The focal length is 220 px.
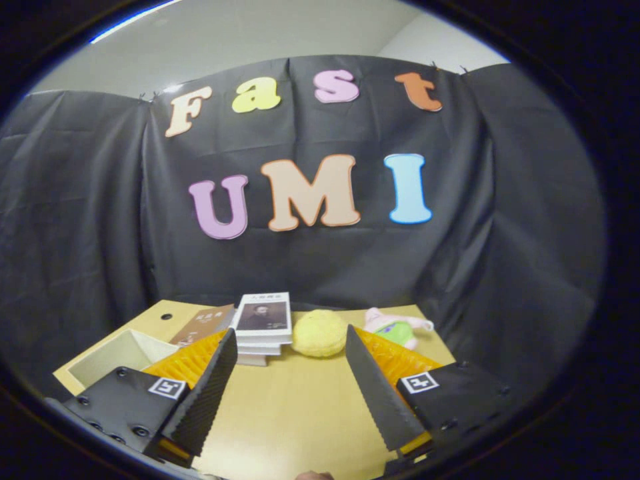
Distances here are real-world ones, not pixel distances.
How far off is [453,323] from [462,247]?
45.2 centimetres

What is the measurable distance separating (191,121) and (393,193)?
3.624 feet

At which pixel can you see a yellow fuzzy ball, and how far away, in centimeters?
[319,333], 54.8 centimeters

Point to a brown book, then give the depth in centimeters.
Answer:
[207,324], 61.8 centimeters

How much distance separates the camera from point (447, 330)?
91.4 cm

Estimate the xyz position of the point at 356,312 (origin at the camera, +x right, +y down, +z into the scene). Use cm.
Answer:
(15.2, 32.9, 82.6)

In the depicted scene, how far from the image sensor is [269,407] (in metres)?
0.347

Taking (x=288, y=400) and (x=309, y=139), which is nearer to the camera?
(x=288, y=400)

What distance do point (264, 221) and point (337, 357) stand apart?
685mm

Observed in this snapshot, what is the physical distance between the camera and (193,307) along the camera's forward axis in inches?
33.54

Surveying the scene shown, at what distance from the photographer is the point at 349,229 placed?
90.2 cm

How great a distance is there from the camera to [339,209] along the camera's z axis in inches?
34.97

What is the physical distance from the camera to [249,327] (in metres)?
0.549

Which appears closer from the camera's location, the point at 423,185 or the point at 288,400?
the point at 288,400

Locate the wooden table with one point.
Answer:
(287, 413)

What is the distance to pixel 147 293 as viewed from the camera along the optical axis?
2.996ft

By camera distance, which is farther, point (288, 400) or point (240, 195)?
point (240, 195)

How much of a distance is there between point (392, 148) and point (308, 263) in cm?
68.2

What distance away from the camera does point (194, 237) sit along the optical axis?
971 millimetres

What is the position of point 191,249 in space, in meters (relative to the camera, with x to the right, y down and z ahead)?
(-0.658, 0.048, 0.983)

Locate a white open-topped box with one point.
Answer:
[123,357]
